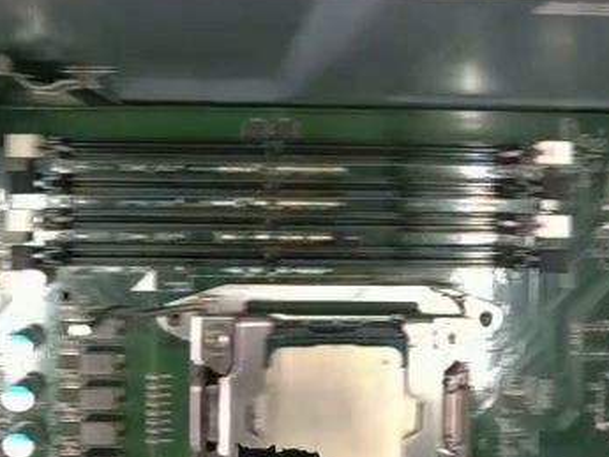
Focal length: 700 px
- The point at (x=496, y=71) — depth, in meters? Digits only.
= 0.164
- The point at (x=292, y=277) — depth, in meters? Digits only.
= 0.212
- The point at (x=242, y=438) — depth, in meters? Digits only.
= 0.204
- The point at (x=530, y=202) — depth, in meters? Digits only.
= 0.210
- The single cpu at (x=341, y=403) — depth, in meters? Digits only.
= 0.210
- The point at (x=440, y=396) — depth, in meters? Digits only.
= 0.215
